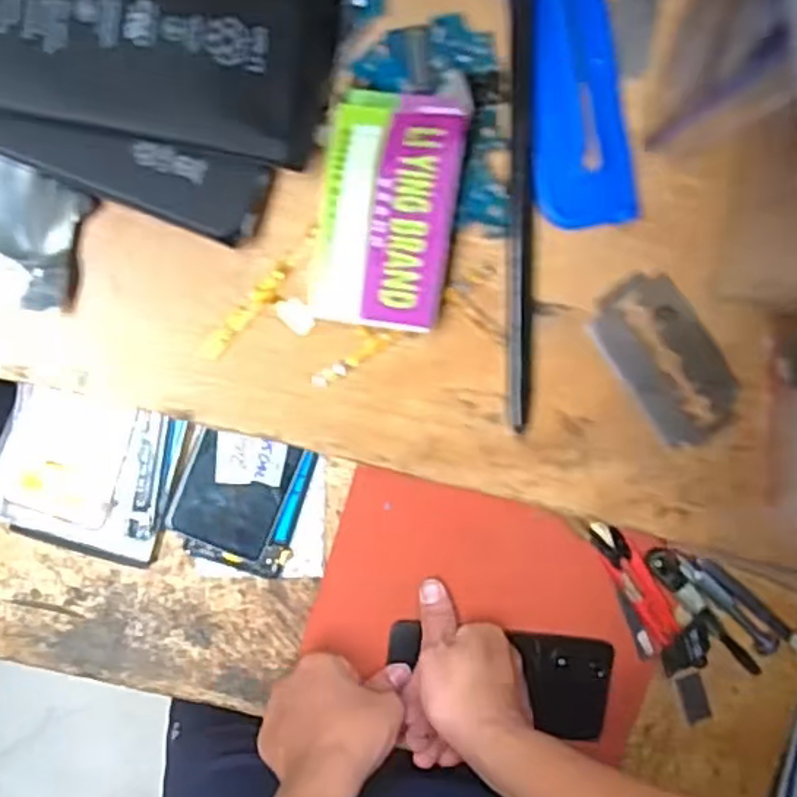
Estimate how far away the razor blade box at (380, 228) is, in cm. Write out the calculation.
Endpoints: (404, 94), (371, 328)
True size ≈ 5.1 cm
Apparent size = sqrt((404 - 371)^2 + (328 - 94)^2) = 236 px
Focal length ≈ 830 px
Distance = focal length * true size / apparent size = 830 * 5.1 / 236 = 17.9 cm
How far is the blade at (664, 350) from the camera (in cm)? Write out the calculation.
Endpoints: (616, 284), (720, 433)
True size ≈ 4.3 cm
Apparent size = sqrt((720 - 616)^2 + (433 - 284)^2) = 182 px
Distance = focal length * true size / apparent size = 830 * 4.3 / 182 = 19.6 cm
